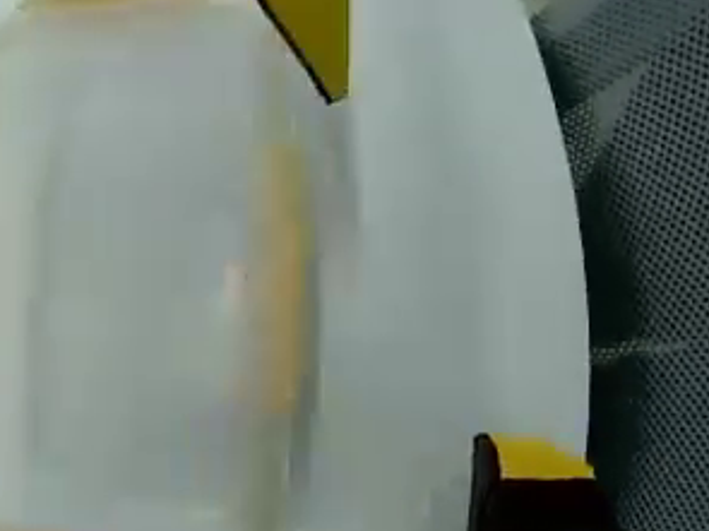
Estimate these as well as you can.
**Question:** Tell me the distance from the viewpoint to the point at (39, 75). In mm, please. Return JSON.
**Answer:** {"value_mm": 197}

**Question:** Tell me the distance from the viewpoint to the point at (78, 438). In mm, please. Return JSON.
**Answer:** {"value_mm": 176}

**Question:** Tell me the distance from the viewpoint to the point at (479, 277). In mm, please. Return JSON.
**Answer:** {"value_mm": 196}

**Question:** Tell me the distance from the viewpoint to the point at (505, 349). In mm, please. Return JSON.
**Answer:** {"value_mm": 193}

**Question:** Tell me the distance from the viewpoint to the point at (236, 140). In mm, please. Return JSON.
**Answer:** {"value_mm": 198}

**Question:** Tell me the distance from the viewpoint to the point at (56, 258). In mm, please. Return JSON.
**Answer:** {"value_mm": 186}

